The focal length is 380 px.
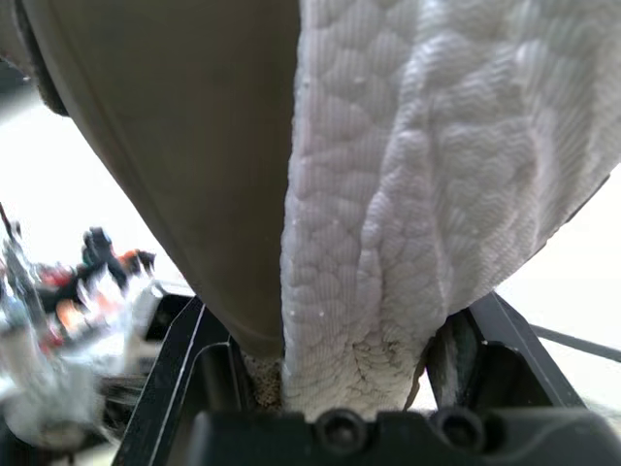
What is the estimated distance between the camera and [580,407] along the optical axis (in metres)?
0.06

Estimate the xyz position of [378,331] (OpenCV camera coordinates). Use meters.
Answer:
(0.012, 0.018, 0.067)

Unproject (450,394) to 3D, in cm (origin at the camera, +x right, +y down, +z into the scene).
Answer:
(2.7, 3.2, 7.4)

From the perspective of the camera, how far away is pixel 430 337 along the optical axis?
6.9 centimetres

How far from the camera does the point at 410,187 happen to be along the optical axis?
6.2 cm

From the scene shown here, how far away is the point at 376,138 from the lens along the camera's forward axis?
6.2 centimetres

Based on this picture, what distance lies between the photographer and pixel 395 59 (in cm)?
5.8

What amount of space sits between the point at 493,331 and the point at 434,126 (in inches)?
1.45

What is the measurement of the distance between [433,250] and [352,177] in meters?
0.02

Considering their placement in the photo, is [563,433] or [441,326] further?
[441,326]

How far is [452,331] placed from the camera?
71 millimetres

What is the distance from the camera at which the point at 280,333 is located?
0.219 ft

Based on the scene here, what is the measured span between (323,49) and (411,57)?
0.044ft

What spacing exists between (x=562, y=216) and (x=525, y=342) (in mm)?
23

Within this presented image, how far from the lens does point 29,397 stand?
0.27 m

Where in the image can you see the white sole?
(389, 195)

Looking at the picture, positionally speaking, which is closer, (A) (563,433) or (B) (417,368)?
(A) (563,433)
